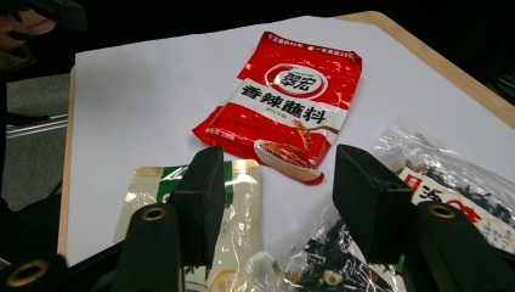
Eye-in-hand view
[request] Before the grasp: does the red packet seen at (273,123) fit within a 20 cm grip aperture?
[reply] yes
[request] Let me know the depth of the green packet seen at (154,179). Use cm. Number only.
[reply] 26.8
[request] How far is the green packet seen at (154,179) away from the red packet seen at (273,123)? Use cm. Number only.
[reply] 14.2
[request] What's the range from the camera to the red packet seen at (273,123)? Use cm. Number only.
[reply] 30.6
